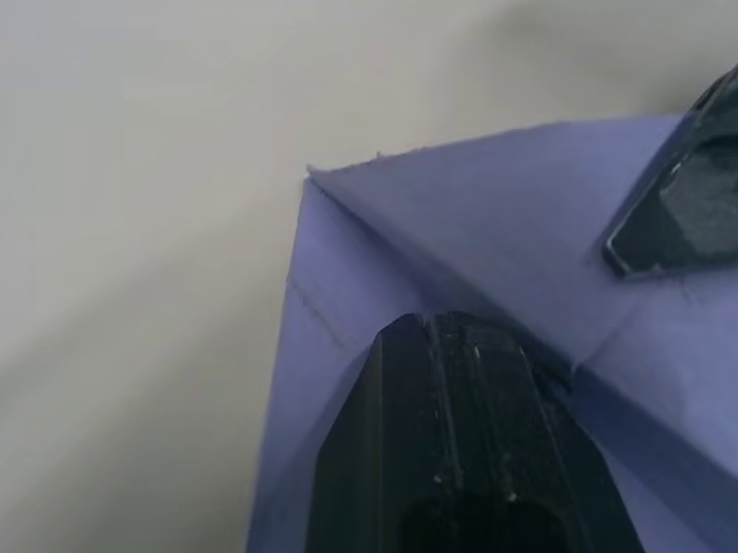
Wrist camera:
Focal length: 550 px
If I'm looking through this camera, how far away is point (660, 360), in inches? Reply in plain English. About 3.0 in from the camera.
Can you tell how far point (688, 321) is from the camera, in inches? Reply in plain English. 3.1 in from the camera.
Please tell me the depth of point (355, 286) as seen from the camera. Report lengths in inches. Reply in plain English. It's about 4.0 in away.
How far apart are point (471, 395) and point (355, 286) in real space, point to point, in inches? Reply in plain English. Approximately 1.6 in.
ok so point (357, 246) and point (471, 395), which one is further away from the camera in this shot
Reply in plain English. Point (357, 246) sits farther back.
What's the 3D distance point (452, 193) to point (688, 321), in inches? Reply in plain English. Somewhere around 1.8 in.
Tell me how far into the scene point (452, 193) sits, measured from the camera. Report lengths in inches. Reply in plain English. The depth is 4.0 in.
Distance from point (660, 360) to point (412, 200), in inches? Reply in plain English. That's roughly 2.0 in.
